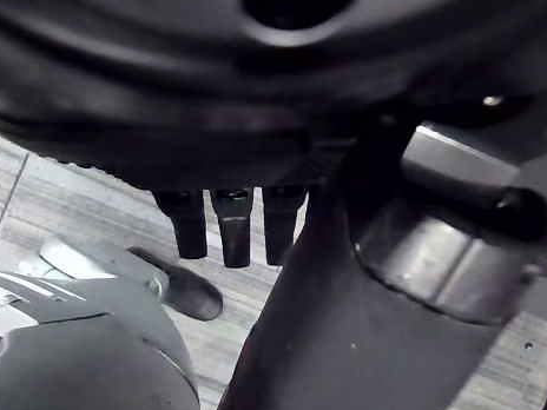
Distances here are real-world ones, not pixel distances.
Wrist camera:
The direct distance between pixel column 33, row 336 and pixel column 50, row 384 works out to 3.7 centimetres.
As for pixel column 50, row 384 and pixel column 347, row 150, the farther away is pixel column 50, row 384.
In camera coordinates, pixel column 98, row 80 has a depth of 5.7 centimetres.
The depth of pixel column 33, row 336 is 13.7 centimetres.
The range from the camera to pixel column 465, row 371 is 5.9 centimetres.
